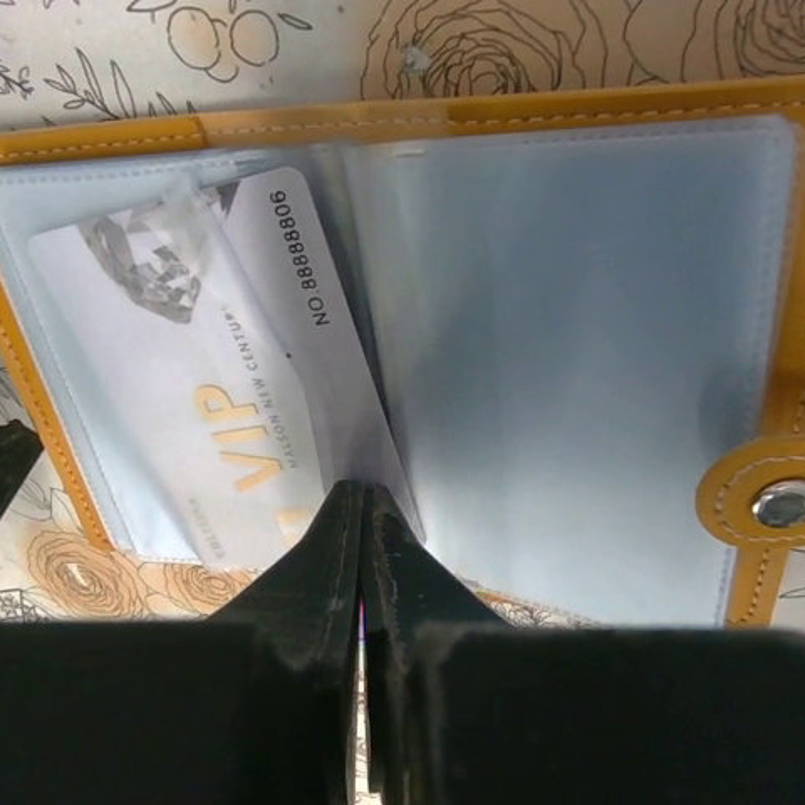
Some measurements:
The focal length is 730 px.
Should the TCP slide left or right to align with the card holder seen at column 649, row 175?
right
How much further along its pointing direction must the tool tip go to reach the level of the card holder seen at column 649, row 175, in metres?
0.009
